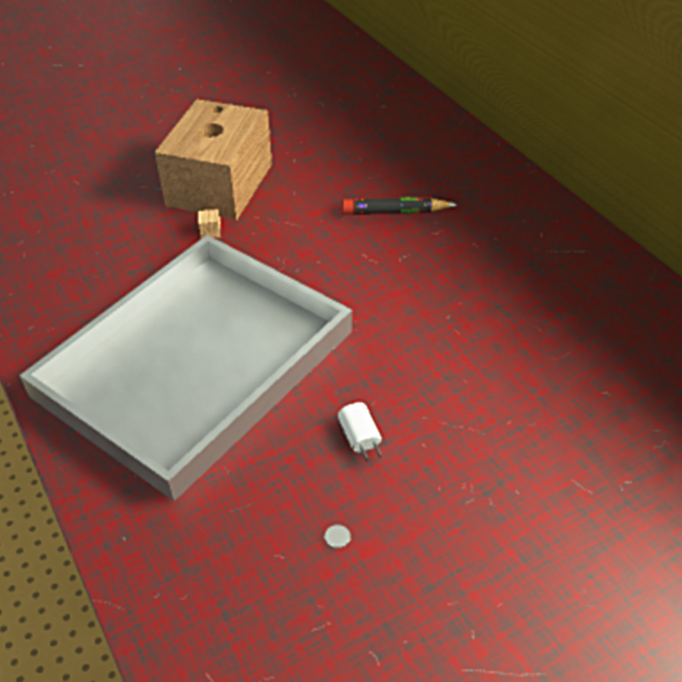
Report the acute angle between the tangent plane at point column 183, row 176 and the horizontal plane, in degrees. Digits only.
90

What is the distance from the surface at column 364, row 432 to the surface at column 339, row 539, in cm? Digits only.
10

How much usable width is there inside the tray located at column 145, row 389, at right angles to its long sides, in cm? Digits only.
18

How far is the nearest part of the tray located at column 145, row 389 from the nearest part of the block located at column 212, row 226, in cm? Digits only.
3

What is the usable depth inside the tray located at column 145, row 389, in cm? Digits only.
2

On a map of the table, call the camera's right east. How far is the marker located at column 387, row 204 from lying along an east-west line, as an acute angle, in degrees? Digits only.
1

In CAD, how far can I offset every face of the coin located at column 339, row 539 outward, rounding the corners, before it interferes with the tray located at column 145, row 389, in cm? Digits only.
12

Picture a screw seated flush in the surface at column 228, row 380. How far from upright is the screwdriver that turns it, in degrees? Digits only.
0

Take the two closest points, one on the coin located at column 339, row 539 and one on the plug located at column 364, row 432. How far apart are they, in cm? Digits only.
7

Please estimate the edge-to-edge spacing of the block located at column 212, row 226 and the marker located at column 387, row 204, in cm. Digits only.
14

